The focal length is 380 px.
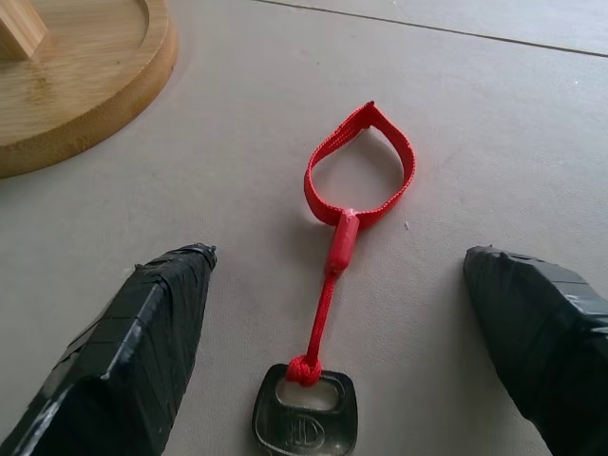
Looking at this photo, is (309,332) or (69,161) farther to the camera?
(69,161)

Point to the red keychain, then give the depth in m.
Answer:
(358, 181), 0.121 m

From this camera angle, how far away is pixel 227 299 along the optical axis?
10.1cm

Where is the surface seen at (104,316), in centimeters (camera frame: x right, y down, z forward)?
(-3.3, 1.5, 6.3)

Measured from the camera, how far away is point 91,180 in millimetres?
127

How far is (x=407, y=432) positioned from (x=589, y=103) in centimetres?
13.8

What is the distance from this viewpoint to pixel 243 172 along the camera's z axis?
125 mm

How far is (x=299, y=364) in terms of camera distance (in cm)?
8.6

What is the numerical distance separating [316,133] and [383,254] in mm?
52

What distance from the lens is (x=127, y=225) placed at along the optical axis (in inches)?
4.57

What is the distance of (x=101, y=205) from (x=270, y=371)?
78 millimetres

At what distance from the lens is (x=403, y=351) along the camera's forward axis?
0.092 metres

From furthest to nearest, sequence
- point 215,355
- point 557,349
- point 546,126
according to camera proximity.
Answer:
point 546,126 > point 215,355 > point 557,349

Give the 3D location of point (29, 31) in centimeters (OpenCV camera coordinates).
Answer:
(-10.7, -7.8, 14.8)

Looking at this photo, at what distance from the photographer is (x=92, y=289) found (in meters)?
0.104

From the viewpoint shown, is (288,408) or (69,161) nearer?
(288,408)

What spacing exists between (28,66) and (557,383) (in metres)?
0.193

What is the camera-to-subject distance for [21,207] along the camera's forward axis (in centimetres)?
12.2

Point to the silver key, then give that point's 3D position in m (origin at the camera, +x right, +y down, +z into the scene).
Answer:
(304, 418), at (0.001, 0.041, 0.081)
